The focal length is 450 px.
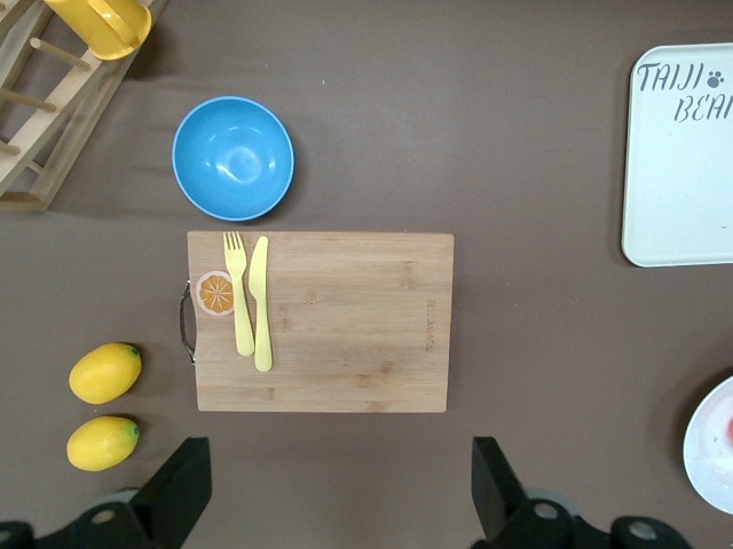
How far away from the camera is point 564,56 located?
52.8 centimetres

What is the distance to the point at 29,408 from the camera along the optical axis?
1.941 ft

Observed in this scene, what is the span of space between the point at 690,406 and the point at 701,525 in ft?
0.626

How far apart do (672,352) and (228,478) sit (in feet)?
2.080

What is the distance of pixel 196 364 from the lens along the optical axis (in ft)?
1.882

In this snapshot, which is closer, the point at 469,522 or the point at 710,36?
the point at 710,36

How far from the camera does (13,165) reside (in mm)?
452

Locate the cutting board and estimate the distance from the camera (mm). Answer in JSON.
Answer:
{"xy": [322, 320], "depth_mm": 565}

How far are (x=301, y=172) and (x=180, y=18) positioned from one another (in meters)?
0.222

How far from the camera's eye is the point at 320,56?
0.522 m

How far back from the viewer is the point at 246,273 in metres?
0.551

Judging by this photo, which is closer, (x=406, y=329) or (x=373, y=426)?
(x=406, y=329)

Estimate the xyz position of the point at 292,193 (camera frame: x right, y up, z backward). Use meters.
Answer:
(-0.096, 0.106, -0.550)

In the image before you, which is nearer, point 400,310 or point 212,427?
point 400,310

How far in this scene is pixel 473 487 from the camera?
14.7 centimetres

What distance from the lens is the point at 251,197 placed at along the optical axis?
52.7cm

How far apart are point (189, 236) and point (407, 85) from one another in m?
0.322

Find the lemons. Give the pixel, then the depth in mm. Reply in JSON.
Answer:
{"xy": [102, 373], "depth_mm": 530}

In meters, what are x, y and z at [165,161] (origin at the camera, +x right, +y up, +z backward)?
(-0.250, 0.144, -0.539)
